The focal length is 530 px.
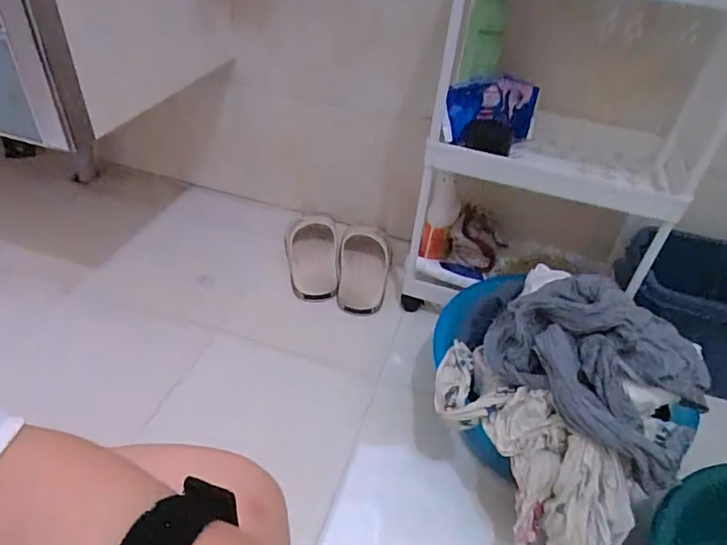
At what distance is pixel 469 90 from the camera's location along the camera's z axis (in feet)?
2.637

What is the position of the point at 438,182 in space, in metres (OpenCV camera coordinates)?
(0.136, -0.164, 0.973)

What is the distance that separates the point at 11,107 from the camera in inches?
29.35

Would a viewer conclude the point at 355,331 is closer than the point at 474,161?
No

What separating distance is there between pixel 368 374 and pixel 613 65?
634mm

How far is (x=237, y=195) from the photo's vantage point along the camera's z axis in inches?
49.78

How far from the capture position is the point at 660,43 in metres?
0.768

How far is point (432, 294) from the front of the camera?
0.979 m

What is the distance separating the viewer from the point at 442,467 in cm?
76.4

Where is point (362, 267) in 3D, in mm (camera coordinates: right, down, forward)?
(-2, -10, 1097)

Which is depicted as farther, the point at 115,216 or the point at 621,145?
the point at 115,216

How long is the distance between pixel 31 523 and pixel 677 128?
0.964m

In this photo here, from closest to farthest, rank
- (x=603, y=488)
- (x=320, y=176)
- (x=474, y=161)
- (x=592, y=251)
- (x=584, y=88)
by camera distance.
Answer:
(x=603, y=488) < (x=474, y=161) < (x=584, y=88) < (x=592, y=251) < (x=320, y=176)

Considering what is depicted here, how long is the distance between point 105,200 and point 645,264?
3.819 feet

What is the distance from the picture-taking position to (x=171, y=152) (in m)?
1.244

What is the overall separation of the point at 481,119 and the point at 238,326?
54.6 cm

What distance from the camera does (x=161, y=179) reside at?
50.38 inches

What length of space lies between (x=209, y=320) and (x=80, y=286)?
0.261 metres

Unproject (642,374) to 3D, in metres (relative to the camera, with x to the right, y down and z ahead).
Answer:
(0.332, 0.122, 0.635)

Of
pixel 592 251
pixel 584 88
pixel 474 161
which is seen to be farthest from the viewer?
pixel 592 251

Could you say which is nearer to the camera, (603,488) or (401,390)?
(603,488)

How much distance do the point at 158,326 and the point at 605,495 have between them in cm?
75.7

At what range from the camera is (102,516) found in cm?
18.2
